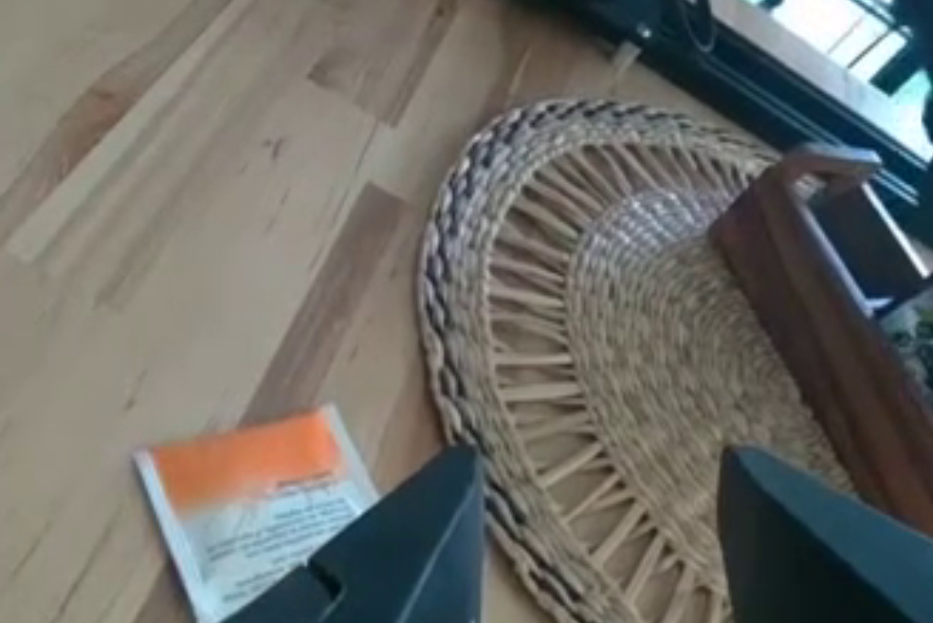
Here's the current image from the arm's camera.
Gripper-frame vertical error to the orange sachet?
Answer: 3.4 inches down
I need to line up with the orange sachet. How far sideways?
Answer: 3.5 inches to the left
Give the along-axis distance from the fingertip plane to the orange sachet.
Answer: 5.4 inches
